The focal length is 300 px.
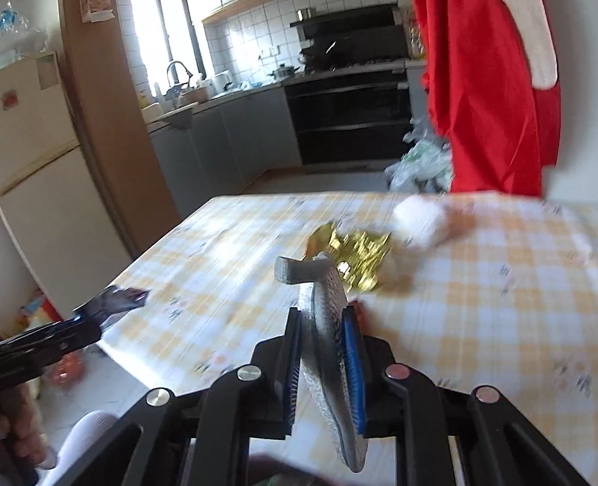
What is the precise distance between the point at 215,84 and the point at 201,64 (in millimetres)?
325

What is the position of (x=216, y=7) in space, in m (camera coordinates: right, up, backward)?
(-0.793, 2.112, -1.970)

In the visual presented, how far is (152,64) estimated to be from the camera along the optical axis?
1.958 meters

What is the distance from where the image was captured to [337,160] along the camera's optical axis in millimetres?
2208

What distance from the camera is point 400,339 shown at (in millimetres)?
346

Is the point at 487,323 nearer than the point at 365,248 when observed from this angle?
Yes

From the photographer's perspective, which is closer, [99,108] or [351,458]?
[351,458]

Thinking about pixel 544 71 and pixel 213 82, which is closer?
pixel 544 71

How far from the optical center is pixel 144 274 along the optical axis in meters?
0.647

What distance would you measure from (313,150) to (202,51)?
5.350ft

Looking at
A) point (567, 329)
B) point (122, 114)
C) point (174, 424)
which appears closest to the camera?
point (174, 424)

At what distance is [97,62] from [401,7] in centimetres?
212.5

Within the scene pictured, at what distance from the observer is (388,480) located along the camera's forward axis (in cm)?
20.5

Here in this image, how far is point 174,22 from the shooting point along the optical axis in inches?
80.81

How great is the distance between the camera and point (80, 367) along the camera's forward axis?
1.060 meters

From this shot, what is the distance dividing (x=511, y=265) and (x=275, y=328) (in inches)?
15.21

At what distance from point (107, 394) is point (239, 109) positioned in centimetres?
201.2

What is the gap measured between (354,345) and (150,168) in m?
1.515

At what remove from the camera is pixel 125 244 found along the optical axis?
1.293m

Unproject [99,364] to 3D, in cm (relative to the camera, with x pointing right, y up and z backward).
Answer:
(-94.6, -55.9, -106.3)

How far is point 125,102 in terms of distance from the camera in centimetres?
113.0

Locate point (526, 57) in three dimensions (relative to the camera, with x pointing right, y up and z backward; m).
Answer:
(0.413, 0.349, -0.343)

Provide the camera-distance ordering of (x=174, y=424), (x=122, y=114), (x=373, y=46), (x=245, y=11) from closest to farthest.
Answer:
(x=174, y=424) < (x=122, y=114) < (x=373, y=46) < (x=245, y=11)
